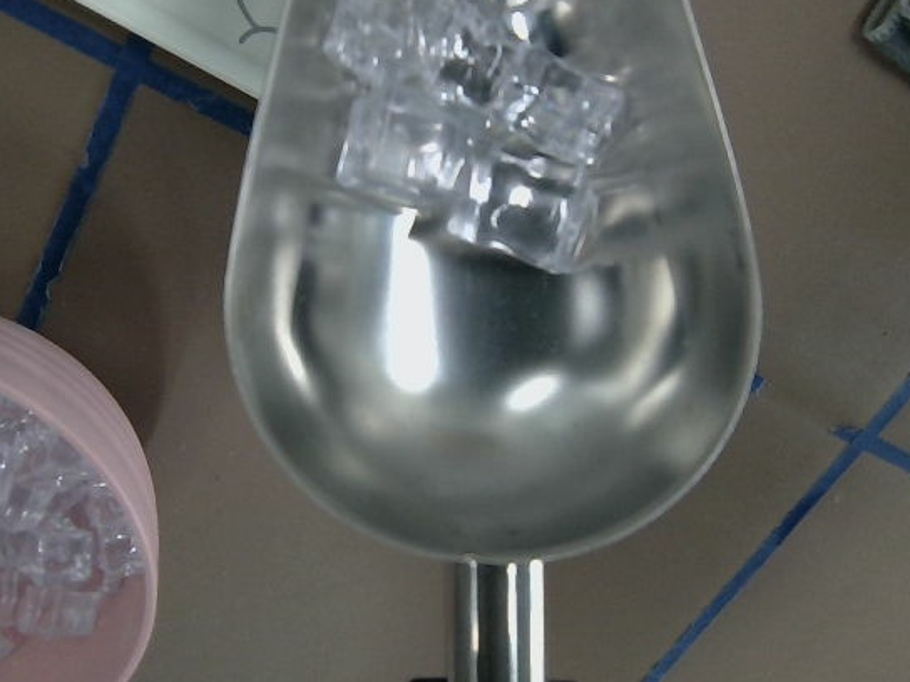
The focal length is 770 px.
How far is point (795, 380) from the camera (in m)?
0.386
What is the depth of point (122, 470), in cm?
28.5
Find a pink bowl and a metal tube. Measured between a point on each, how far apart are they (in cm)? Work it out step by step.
Pink bowl: pixel (52, 674), depth ~ 33.5 cm
Metal tube: pixel (499, 637), depth ~ 12.3 cm
Difference across the image ~ 20.4 cm
Depth difference = 33.5 - 12.3 = 21.2 cm
Distance = sqrt(difference across the image**2 + depth difference**2) = sqrt(20.4**2 + 21.2**2) = 29.4 cm
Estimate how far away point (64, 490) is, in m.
0.299
